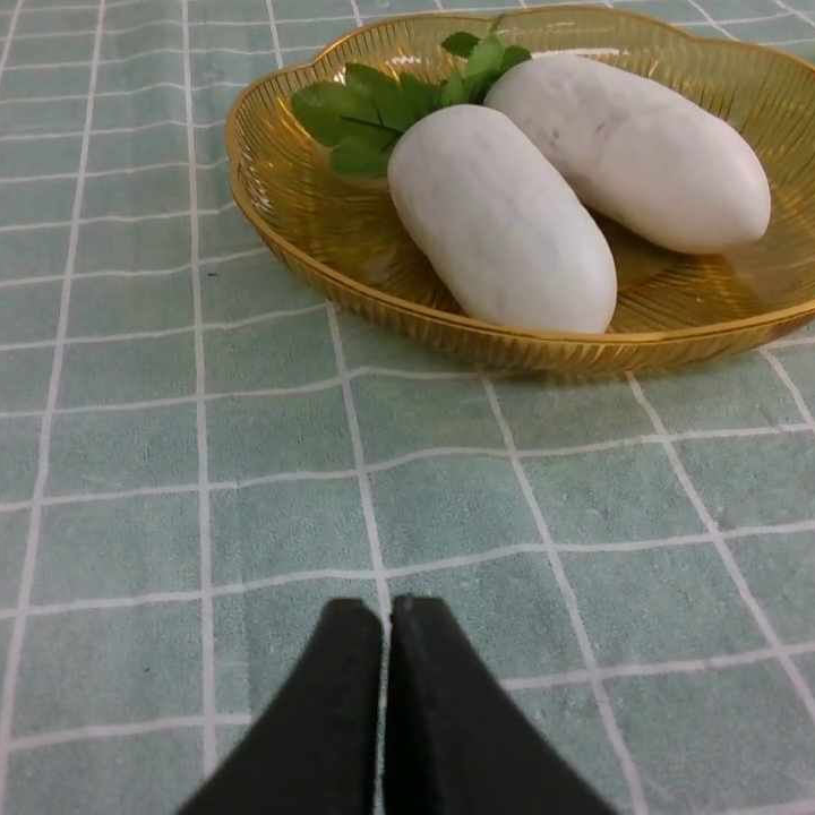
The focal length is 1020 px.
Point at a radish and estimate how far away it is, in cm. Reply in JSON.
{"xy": [659, 165], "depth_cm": 36.0}
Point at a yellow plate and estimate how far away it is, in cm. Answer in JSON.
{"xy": [704, 307], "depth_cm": 36.6}
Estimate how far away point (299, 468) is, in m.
0.31
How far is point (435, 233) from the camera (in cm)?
34.2
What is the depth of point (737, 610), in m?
0.27
